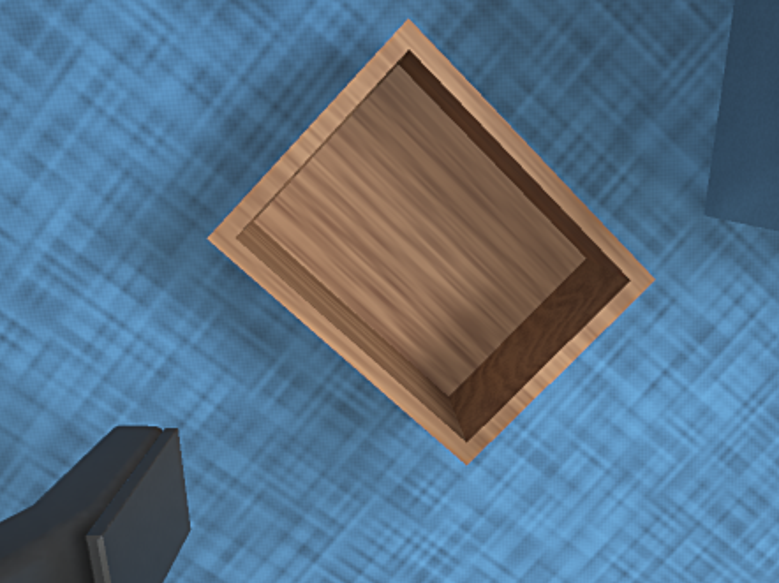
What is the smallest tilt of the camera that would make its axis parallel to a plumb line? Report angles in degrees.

12

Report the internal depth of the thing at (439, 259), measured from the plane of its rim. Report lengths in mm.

27

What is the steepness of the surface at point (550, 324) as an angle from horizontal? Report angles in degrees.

90

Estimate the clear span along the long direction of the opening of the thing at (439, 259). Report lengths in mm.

60

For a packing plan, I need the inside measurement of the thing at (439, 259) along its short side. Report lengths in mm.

46

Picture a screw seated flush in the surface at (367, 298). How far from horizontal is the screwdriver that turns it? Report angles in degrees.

90

